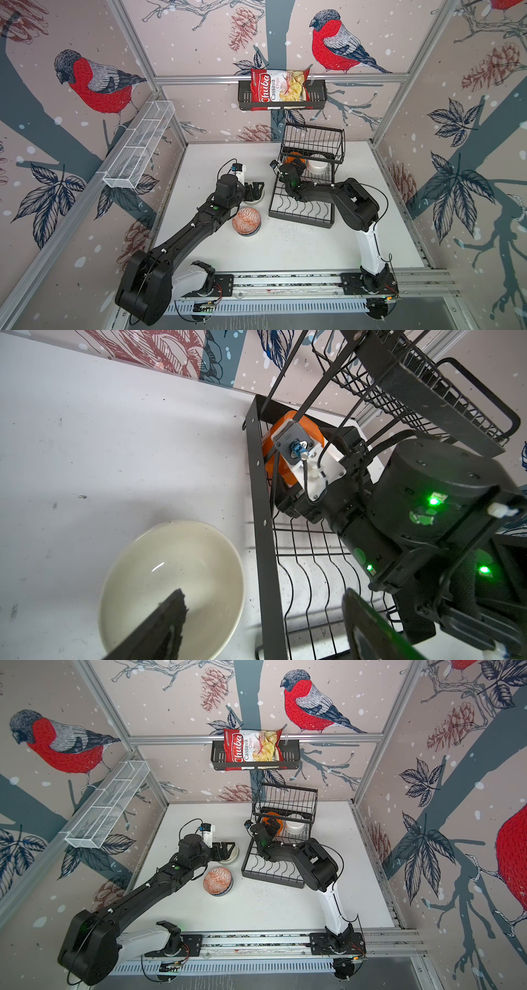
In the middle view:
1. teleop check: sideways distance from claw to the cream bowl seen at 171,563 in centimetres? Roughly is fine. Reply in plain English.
Close to 10 cm left.
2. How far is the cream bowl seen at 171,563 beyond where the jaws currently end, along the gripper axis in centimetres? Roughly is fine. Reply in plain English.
Approx. 9 cm.
